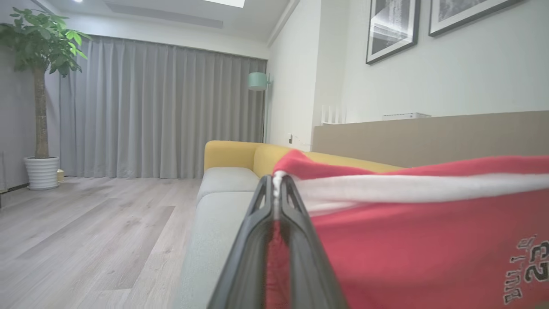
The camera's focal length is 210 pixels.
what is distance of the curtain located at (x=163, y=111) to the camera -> Approx. 3.28 m
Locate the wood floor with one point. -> (x=86, y=232)
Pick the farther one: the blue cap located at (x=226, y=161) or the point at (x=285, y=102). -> I don't see a blue cap.
